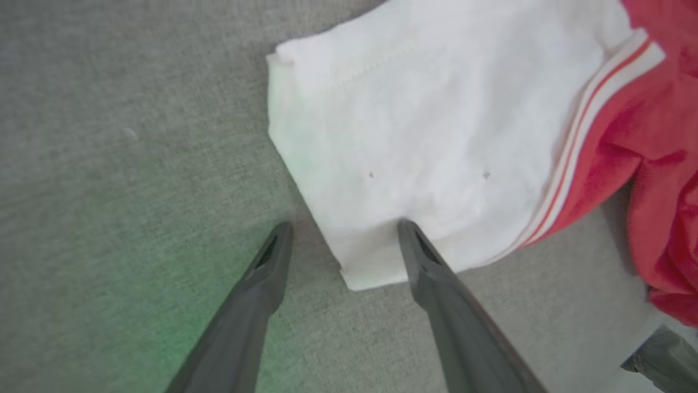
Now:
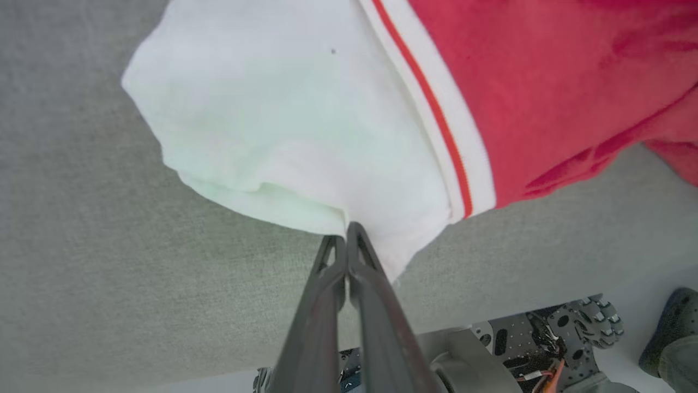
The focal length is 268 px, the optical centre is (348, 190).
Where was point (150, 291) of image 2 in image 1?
out of view
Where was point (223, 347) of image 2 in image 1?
out of view
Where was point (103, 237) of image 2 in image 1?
out of view
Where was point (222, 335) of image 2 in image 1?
out of view
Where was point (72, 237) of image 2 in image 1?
out of view
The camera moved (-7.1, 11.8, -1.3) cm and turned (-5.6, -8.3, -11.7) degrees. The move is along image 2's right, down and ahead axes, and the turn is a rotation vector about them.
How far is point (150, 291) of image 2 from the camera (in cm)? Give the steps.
In image 1: out of view, so can't triangulate
Depth by eye ≈ 16.5 cm
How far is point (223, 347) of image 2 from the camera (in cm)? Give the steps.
In image 1: out of view, so can't triangulate
Depth by eye ≈ 18.6 cm
